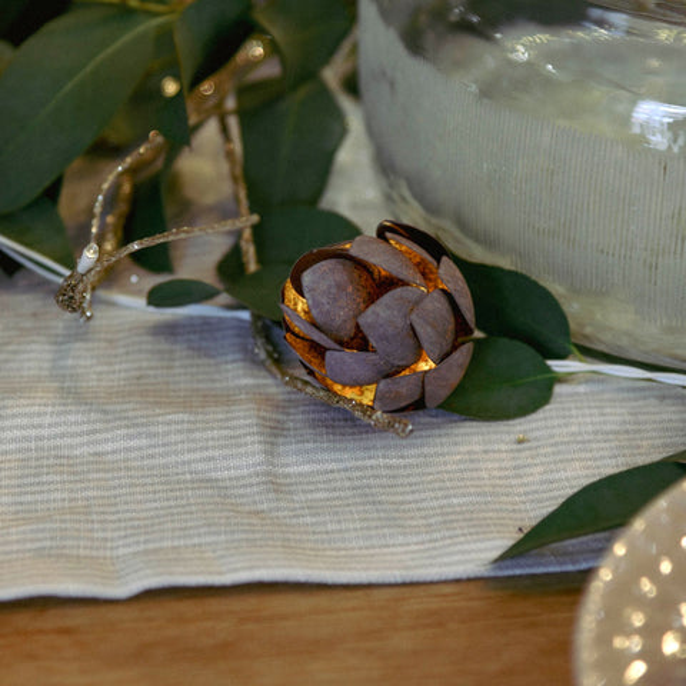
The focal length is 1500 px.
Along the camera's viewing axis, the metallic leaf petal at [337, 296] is 15 inches out.
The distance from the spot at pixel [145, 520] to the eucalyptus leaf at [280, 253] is 4 inches.
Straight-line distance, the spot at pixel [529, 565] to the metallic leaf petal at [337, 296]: 3 inches.
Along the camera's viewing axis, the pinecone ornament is 15 inches out.
